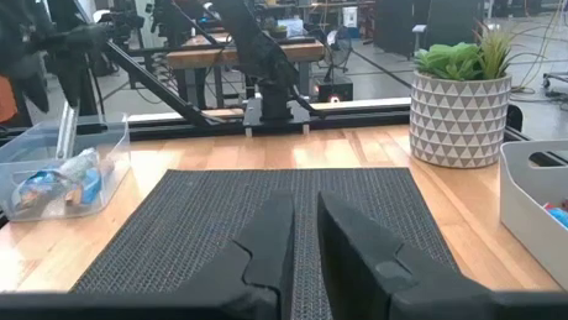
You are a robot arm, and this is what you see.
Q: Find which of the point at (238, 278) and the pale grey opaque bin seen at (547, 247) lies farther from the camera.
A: the pale grey opaque bin seen at (547, 247)
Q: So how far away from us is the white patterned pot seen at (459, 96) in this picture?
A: 529 millimetres
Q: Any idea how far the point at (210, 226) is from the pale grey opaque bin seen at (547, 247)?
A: 333 millimetres
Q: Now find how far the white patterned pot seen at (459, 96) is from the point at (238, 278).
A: 535 millimetres
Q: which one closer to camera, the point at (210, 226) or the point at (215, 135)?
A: the point at (210, 226)
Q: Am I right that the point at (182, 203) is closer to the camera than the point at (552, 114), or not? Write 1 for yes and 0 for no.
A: 1
